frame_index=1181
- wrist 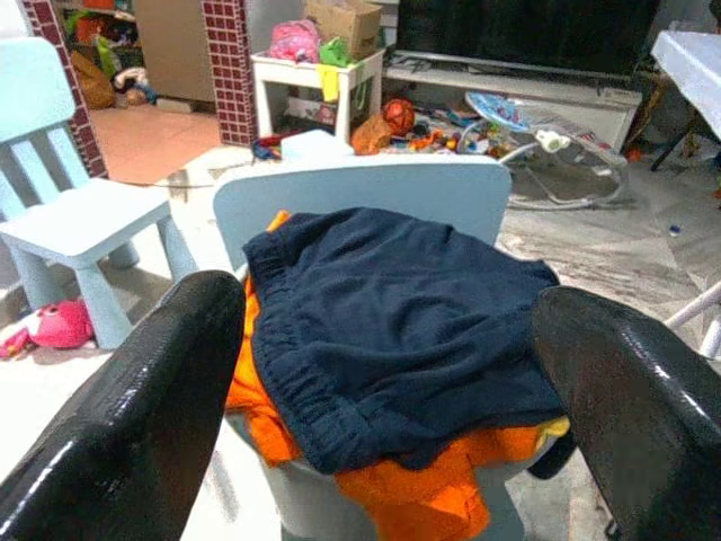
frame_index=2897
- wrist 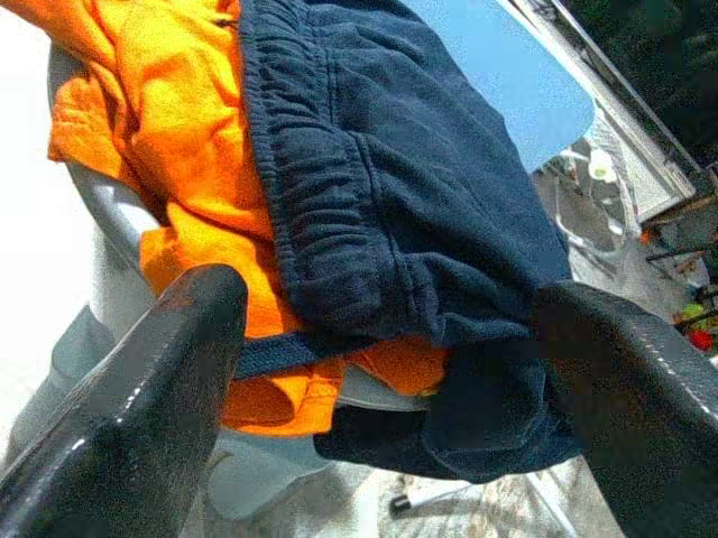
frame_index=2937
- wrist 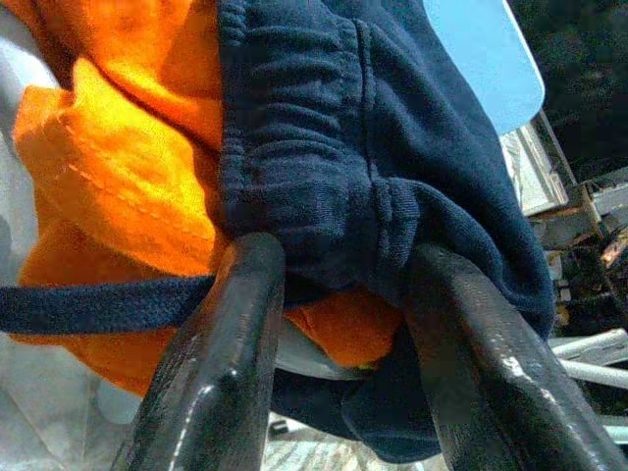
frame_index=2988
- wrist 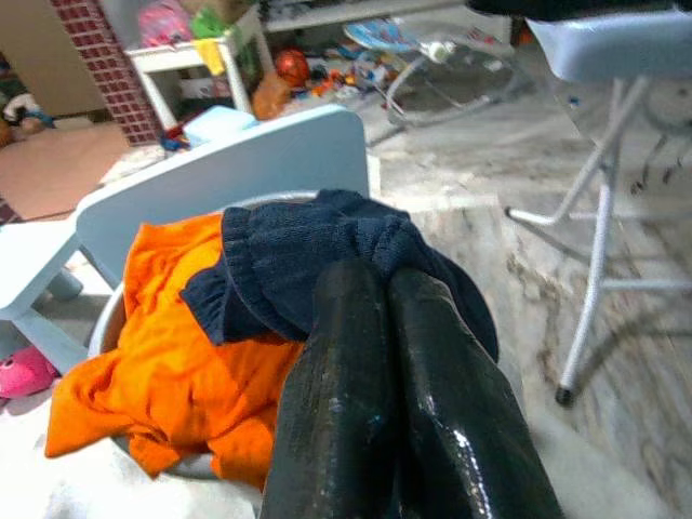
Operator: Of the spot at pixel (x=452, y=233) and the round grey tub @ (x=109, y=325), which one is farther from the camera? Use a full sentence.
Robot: Comparing how far the round grey tub @ (x=109, y=325) and the spot at pixel (x=452, y=233) are from the camera, the farther is the spot at pixel (x=452, y=233).
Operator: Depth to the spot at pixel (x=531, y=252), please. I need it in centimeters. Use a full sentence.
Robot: In camera coordinates, the spot at pixel (x=531, y=252) has a depth of 119.5 centimeters.
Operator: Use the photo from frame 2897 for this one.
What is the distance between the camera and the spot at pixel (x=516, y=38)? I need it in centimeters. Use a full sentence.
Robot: From where the picture was taken, the spot at pixel (x=516, y=38) is about 41.4 centimeters away.
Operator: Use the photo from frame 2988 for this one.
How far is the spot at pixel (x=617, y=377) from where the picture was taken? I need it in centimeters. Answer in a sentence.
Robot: The distance from the camera to the spot at pixel (x=617, y=377) comes out to 90.7 centimeters.
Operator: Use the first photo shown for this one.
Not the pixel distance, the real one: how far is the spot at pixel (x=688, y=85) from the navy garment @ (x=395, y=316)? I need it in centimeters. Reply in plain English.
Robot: Straight-line distance, the spot at pixel (x=688, y=85) to the navy garment @ (x=395, y=316): 66.2 centimeters.
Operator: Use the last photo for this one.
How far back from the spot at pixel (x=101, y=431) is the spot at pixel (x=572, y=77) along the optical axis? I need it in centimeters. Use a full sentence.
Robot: The front-to-back separation from the spot at pixel (x=101, y=431) back to the spot at pixel (x=572, y=77) is 5.7 centimeters.
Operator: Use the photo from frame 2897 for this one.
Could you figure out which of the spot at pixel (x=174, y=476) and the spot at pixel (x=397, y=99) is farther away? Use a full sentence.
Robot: Given the spot at pixel (x=174, y=476) and the spot at pixel (x=397, y=99), the farther one from the lens is the spot at pixel (x=397, y=99).
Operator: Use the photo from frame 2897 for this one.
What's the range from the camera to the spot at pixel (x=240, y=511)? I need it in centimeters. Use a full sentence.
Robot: The spot at pixel (x=240, y=511) appears at a camera distance of 64.7 centimeters.
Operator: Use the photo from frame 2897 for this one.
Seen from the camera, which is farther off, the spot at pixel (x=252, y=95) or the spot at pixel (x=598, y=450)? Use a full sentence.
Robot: Depth comparison of the spot at pixel (x=252, y=95) and the spot at pixel (x=598, y=450): the farther is the spot at pixel (x=252, y=95).
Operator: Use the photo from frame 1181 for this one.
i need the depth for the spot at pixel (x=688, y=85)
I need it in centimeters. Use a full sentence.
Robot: In camera coordinates, the spot at pixel (x=688, y=85) has a depth of 69.2 centimeters.
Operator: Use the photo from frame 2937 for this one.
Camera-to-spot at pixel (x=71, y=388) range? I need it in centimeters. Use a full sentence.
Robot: The spot at pixel (x=71, y=388) appears at a camera distance of 60.4 centimeters.
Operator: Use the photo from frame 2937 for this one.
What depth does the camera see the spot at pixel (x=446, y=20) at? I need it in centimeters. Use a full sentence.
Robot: The spot at pixel (x=446, y=20) lies at roughly 37.0 centimeters from the camera.
